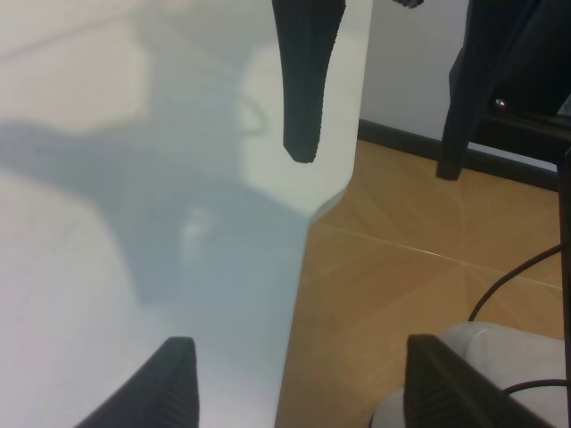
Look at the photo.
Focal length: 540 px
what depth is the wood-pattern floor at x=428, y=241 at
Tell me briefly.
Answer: The wood-pattern floor at x=428, y=241 sits 1.45 metres from the camera.
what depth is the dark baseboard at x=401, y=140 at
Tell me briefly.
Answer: The dark baseboard at x=401, y=140 sits 1.62 metres from the camera.
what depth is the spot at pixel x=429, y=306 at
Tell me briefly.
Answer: The spot at pixel x=429, y=306 sits 1.33 metres from the camera.
